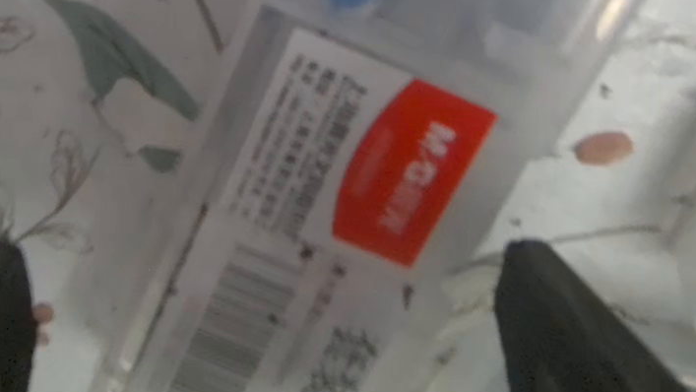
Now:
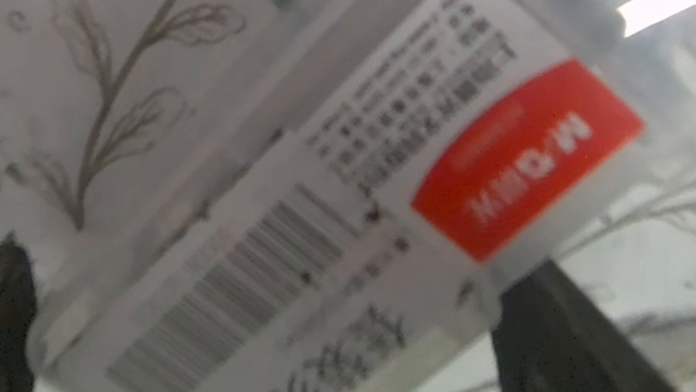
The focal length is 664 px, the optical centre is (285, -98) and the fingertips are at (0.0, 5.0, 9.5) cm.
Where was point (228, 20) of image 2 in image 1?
[19, 29]
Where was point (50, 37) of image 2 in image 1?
out of view
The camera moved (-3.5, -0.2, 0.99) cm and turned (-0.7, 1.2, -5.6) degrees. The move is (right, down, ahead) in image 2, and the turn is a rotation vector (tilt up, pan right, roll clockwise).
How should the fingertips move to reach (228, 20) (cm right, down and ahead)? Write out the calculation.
Match in image 1: (19, 29)
Lens distortion: small
Corrected for the turn = (19, 29) rotated by (0.7, -1.2, 5.6) degrees = (-8, -6)
Parallax in x = -8 - 228 = -236 px
Pixels from centre = -8 - 285 = -293 px
Depth = (focal length * move right - pixels from centre * move ahead) / parallax = (664 * (-3.5) - (-293) * 0.99) / (-236) = (-2324 - (-290.07)) / (-236) = -2033.93 / (-236) = 8.6 cm
Right of the camera = (x - centre x) * depth / focal length = (228 - 285) * 8.6 / 664 = -0.7 cm
Down from the camera = (y - centre y) * depth / focal length = (20 - (-98)) * 8.6 / 664 = 1.5 cm
Offset = (right, down, depth) - fingertips = (-0.7, 1.5, 8.6) - (0.0, 5.0, 9.5) = (-0.7, -3.5, -0.9) cm
Would closing now pinch that exact spot? no
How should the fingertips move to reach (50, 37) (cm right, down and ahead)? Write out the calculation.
Match in image 1: out of view, so can't triangulate
Depth: about 9.0 cm
Right of the camera = (x - centre x) * depth / focal length = (50 - 285) * 9.0 / 664 = -3.2 cm
Down from the camera = (y - centre y) * depth / focal length = (37 - (-98)) * 9.0 / 664 = 1.8 cm
Offset = (right, down, depth) - fingertips = (-3.2, 1.8, 9.0) - (0.0, 5.0, 9.5) = (-3.2, -3.2, -0.5) cm
Would closing now pinch that exact spot? no
